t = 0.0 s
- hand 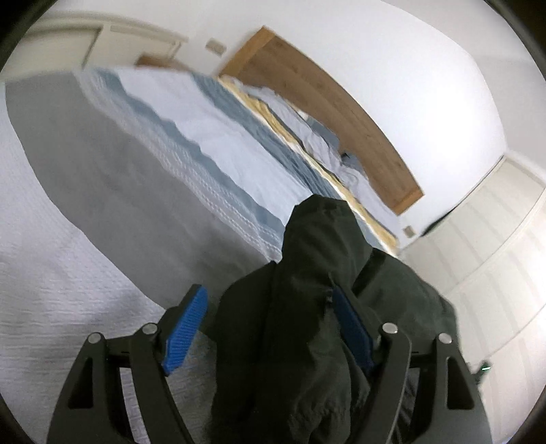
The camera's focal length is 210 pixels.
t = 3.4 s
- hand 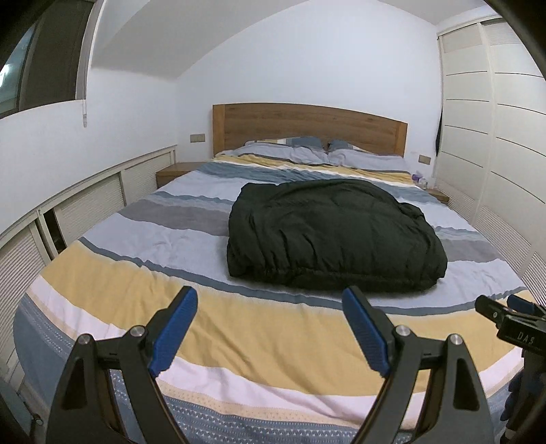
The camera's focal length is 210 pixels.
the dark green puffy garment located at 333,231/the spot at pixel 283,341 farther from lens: The dark green puffy garment located at 333,231.
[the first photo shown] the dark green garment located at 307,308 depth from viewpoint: 11 cm.
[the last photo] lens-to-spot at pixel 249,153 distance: 155 cm.
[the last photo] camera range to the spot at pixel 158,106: 146 cm.
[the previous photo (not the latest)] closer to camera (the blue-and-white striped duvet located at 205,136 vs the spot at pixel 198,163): The spot at pixel 198,163.
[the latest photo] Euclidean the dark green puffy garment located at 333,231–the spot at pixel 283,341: 22 cm.
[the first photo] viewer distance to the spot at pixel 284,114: 101 cm.
